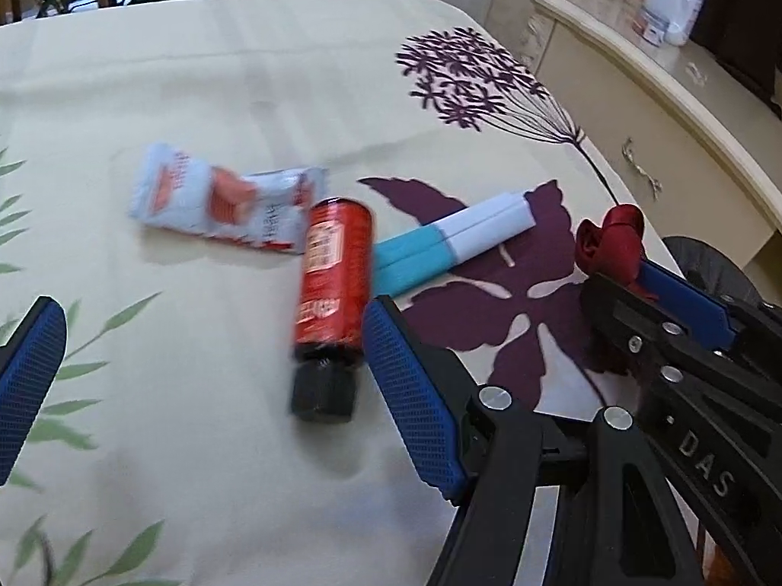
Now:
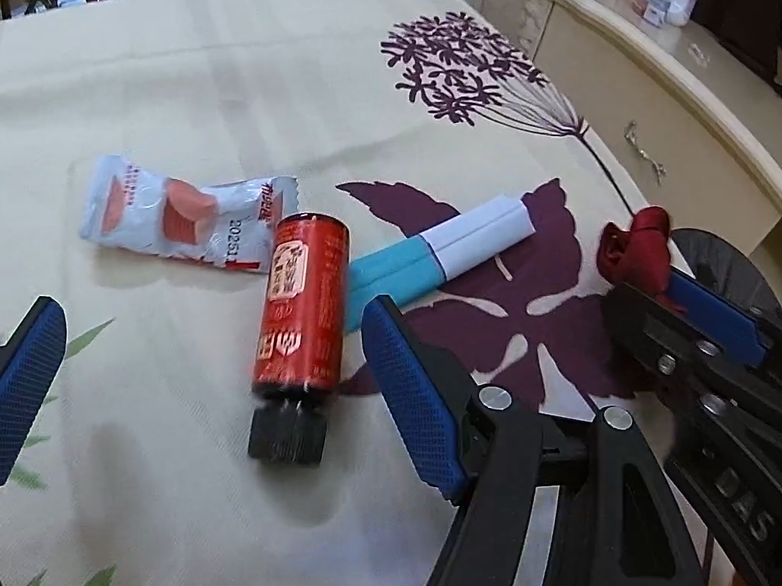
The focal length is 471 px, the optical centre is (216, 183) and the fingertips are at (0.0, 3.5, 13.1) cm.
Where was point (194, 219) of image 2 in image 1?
[236, 202]
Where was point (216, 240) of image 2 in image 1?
[255, 222]
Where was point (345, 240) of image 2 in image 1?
[370, 223]
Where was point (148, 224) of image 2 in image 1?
[194, 206]
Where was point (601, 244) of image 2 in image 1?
[579, 238]
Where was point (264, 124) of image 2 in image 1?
[291, 123]
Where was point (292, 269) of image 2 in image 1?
[327, 245]
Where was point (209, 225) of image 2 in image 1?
[250, 208]
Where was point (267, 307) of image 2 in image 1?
[305, 278]
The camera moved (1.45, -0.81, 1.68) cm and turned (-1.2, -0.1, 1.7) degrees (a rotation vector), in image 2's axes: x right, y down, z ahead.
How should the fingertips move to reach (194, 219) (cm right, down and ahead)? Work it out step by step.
In image 1: (236, 202)
Lens distortion: small
Corrected for the turn = (236, 202) rotated by (1.2, 0.1, -1.7) degrees = (237, 192)
Disparity in x = 237 - 194 = 43 px
Pixels from centre = 237 - 216 = 21 px
Depth = (focal length · move right - pixels from centre · move ahead) / disparity = (471 · 1.45 - 21 · 1.68) / 43 = (682.95 - 35.28) / 43 = 647.67 / 43 = 15.1 cm
Right of the camera = (x - centre x) · depth / focal length = (194 - 216) · 15.1 / 471 = -0.7 cm
Down from the camera = (y - centre y) · depth / focal length = (219 - 183) · 15.1 / 471 = 1.2 cm
From the fingertips = (right, down, depth) - fingertips = (-0.7, 1.2, 15.1) - (0.0, 3.5, 13.1) = (-0.7, -2.3, 2.0) cm
Between the fingers? no
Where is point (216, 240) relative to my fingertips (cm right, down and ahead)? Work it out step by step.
In image 1: (255, 222)
Lens distortion: small
Corrected for the turn = (255, 222) rotated by (1.2, 0.1, -1.7) degrees = (257, 211)
Disparity in x = 257 - 216 = 41 px
Pixels from centre = 257 - 216 = 41 px
Depth = (focal length · move right - pixels from centre · move ahead) / disparity = (471 · 1.45 - 41 · 1.68) / 41 = (682.95 - 68.88) / 41 = 614.07 / 41 = 15.0 cm
Right of the camera = (x - centre x) · depth / focal length = (216 - 216) · 15.0 / 471 = 0.0 cm
Down from the camera = (y - centre y) · depth / focal length = (240 - 183) · 15.0 / 471 = 1.8 cm
From the fingertips = (right, down, depth) - fingertips = (0.0, 1.8, 15.0) - (0.0, 3.5, 13.1) = (0.0, -1.7, 1.9) cm
Between the fingers? no
